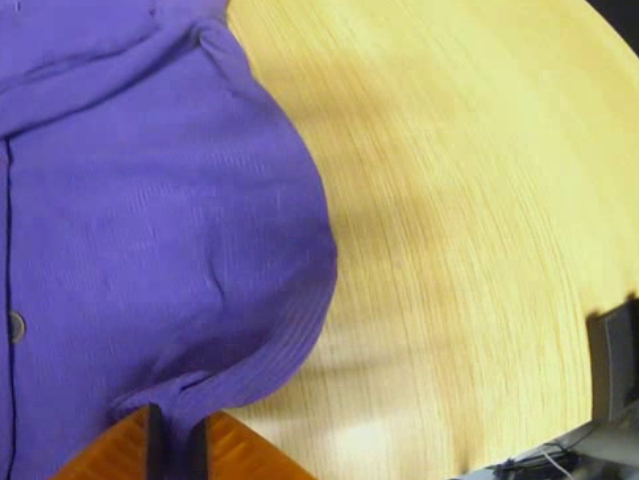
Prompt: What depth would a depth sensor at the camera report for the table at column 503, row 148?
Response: About 0.249 m.

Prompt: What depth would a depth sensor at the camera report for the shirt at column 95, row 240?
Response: About 0.210 m.

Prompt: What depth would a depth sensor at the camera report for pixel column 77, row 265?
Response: About 0.205 m.

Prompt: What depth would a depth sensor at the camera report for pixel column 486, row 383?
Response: About 0.208 m.

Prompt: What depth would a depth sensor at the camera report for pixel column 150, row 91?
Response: About 0.242 m.

